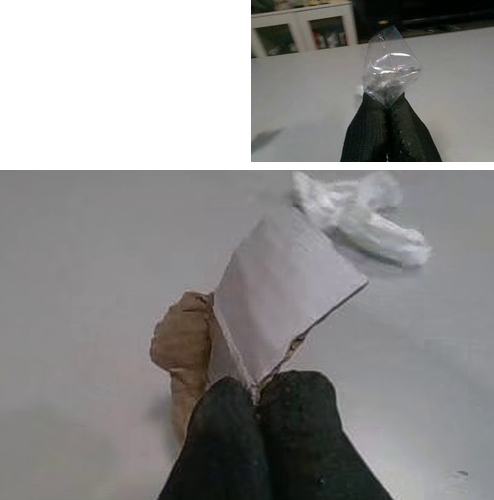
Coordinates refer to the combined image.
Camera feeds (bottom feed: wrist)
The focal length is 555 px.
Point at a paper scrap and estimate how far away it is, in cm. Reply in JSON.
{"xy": [282, 292], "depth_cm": 10.6}
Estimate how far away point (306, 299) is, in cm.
10.3
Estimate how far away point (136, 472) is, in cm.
20.1
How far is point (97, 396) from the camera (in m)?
0.227
